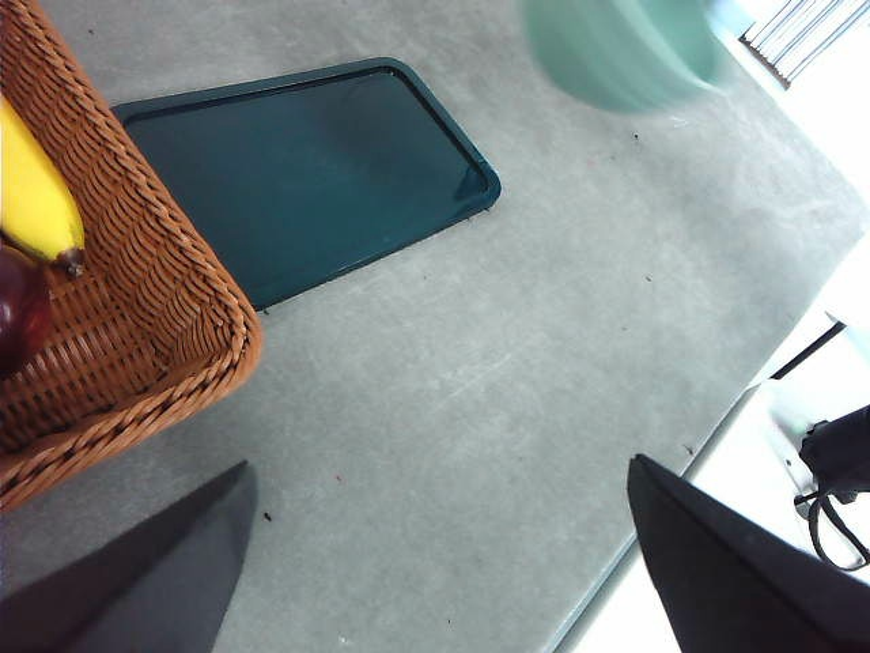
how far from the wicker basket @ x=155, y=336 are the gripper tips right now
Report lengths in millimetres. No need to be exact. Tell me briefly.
258 millimeters, roughly.
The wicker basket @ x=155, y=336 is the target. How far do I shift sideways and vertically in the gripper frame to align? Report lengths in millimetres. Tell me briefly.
Shift 154 millimeters to the left and 49 millimeters down.
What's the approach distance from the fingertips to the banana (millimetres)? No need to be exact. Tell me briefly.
188 millimeters along the approach axis.
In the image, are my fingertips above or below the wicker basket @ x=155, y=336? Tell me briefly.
In the image, the fingertips are below the wicker basket @ x=155, y=336.
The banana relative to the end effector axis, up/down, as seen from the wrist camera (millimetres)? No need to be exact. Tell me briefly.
Roughly 15 millimeters up.
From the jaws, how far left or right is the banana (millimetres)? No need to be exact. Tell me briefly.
My estimate is 192 millimeters to the left.
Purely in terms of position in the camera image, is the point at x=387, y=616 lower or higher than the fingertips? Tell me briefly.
In the camera image, the point at x=387, y=616 appears lower than the fingertips.
